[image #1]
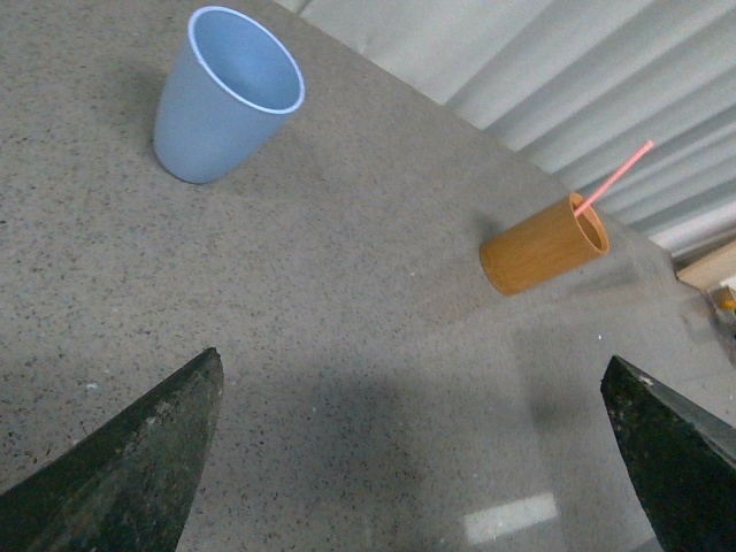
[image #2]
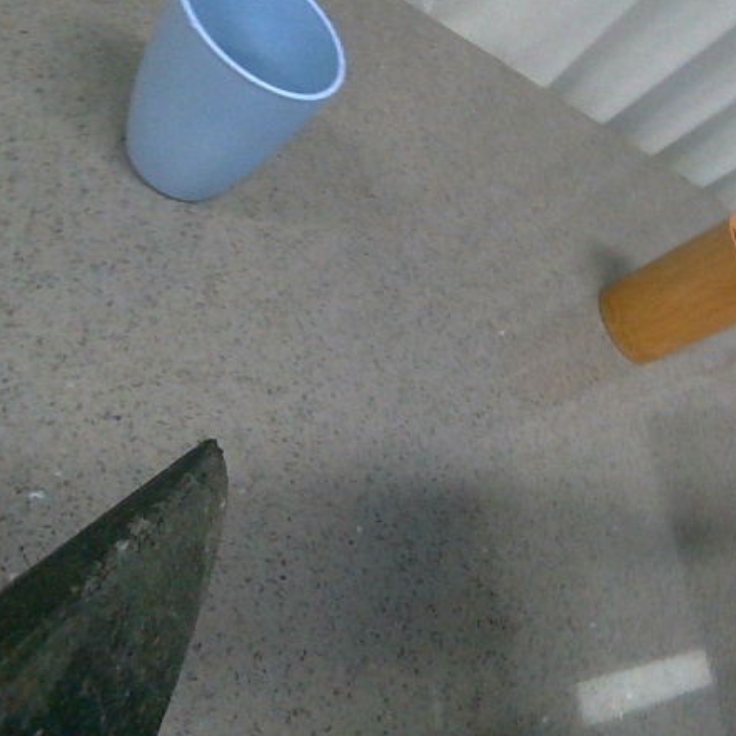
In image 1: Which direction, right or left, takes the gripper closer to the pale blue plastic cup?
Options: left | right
left
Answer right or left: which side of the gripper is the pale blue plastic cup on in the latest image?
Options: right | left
left
